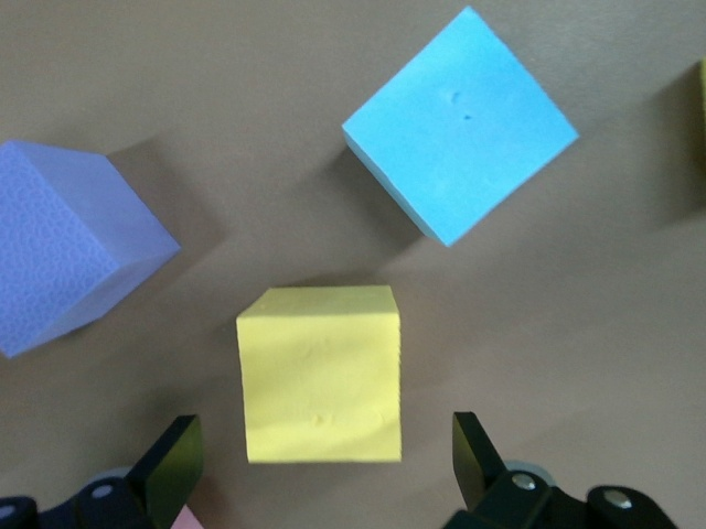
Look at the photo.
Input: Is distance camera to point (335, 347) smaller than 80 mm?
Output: no
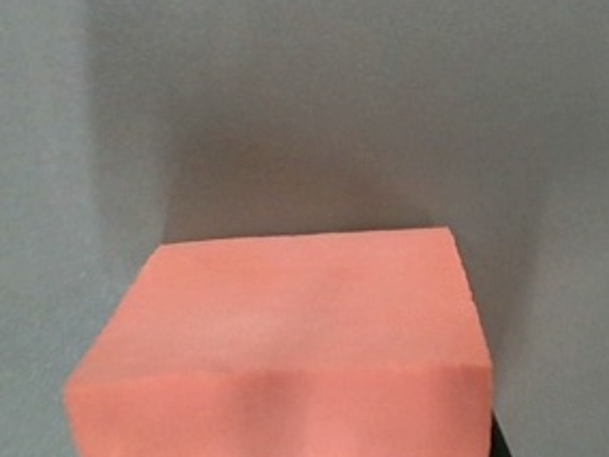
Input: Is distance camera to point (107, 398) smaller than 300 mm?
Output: yes
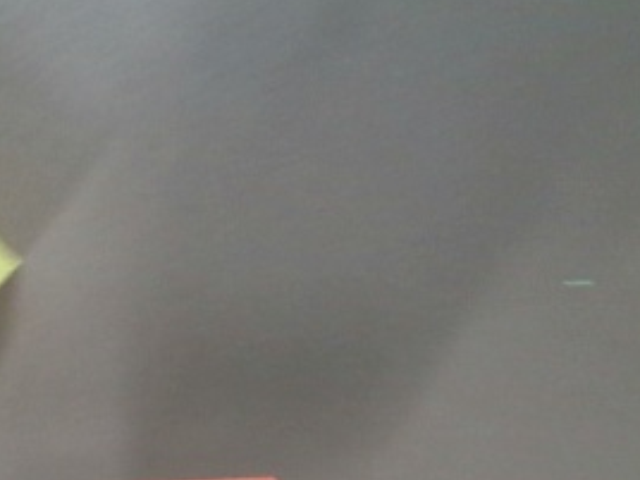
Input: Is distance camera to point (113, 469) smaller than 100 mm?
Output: no
